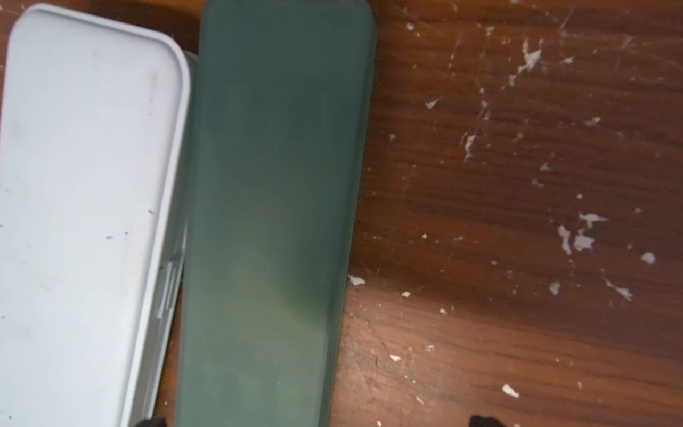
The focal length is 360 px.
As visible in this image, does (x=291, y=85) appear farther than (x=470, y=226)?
No

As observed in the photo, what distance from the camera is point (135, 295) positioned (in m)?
0.148

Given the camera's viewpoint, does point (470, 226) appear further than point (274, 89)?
Yes

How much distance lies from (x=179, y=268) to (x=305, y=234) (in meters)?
0.069

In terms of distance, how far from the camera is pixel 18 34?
0.488 ft

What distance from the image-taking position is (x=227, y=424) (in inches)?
5.89

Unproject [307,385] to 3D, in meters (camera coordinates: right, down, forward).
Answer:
(-0.014, 0.067, 0.145)

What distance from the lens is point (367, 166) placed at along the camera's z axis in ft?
0.545

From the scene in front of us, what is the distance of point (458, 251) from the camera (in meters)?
0.164

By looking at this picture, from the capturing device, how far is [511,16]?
0.519 feet

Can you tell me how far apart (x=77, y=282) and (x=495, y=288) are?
187mm

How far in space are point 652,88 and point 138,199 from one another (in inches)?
8.20

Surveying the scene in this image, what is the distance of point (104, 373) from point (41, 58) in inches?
5.33

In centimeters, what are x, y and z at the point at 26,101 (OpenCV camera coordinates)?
(-14.4, -4.8, 15.0)

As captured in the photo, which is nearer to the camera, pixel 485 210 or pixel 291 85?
pixel 291 85

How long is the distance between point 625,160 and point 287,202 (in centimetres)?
13.3

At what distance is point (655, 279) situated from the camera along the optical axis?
0.514ft

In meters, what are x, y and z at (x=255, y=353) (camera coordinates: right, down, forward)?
(-0.037, 0.056, 0.148)

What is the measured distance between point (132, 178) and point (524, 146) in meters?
0.165

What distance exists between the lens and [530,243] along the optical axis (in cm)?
16.1

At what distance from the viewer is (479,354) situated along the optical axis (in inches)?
6.45
